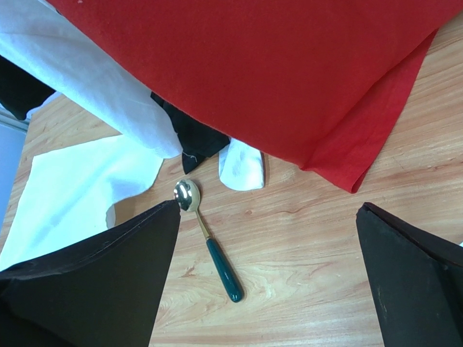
After a 7 cm push forward along its pointing axis, is the end effector still shy of the hanging shirts seen at (267, 72)? Yes or no?

yes

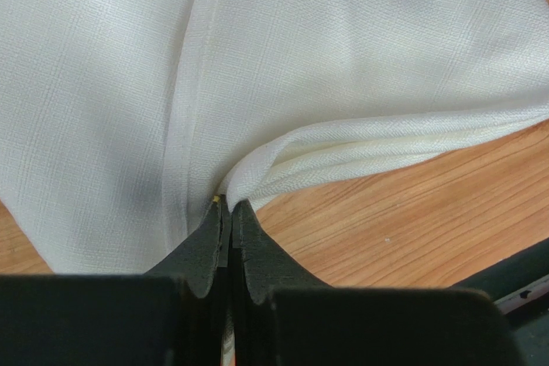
After a 5.8 cm push forward along its pointing axis, is the end effector still shy of the napkin seen at (74, 76)? Yes or no?

no

